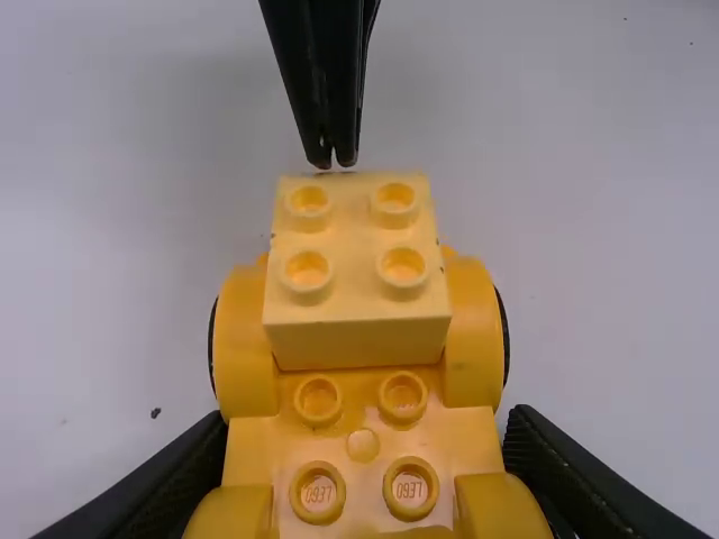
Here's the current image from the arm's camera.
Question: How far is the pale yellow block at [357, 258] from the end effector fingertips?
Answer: The pale yellow block at [357, 258] is 4.0 centimeters away.

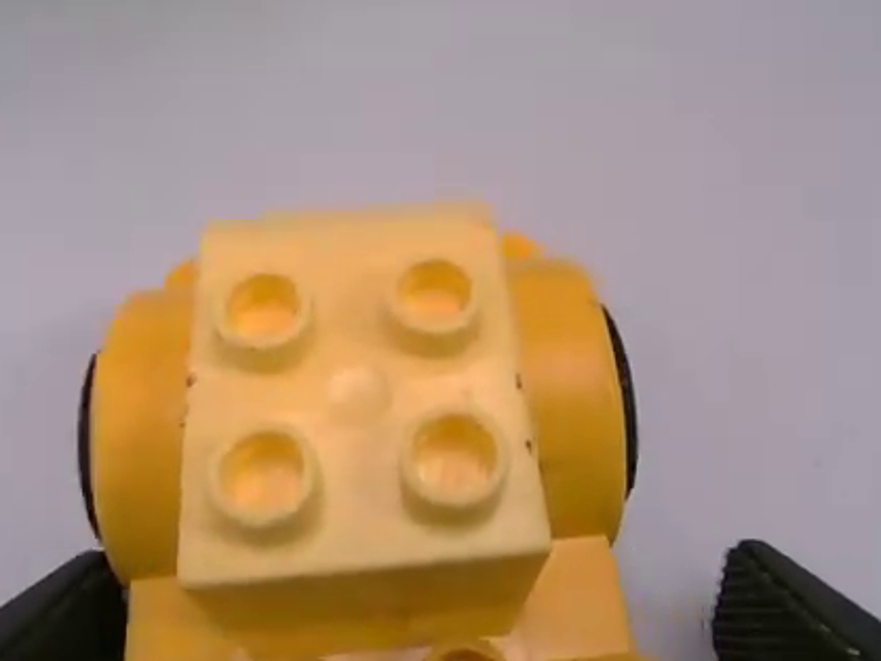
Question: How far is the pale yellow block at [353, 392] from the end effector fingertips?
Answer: The pale yellow block at [353, 392] is 3.4 centimeters away.

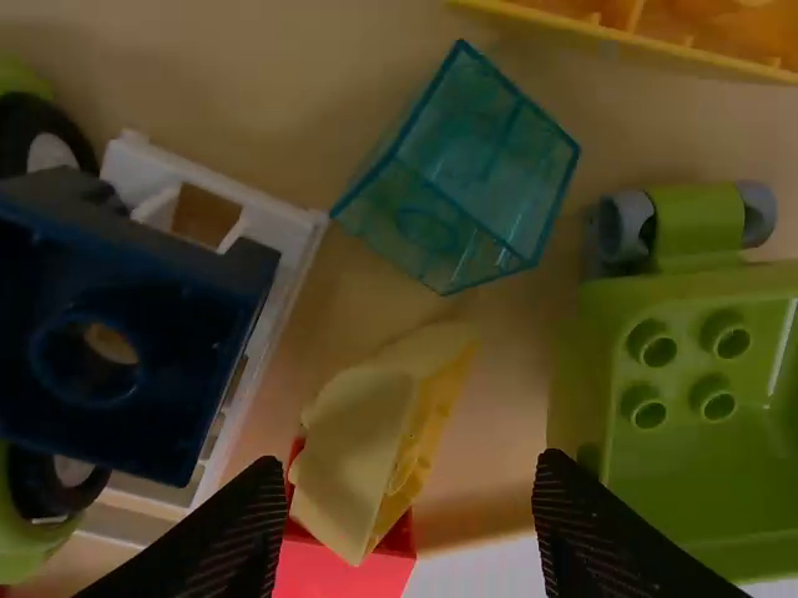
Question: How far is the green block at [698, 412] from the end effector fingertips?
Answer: The green block at [698, 412] is 5.7 centimeters away.

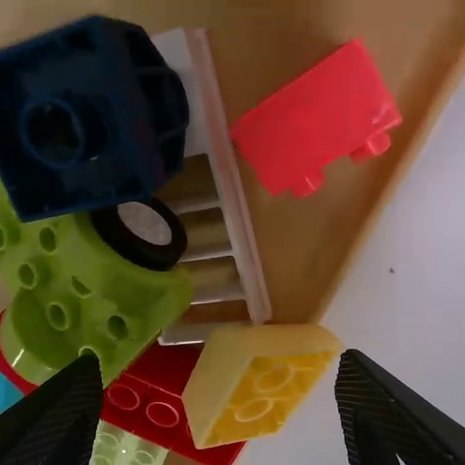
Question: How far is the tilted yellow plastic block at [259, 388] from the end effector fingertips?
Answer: The tilted yellow plastic block at [259, 388] is 2.0 centimeters away.

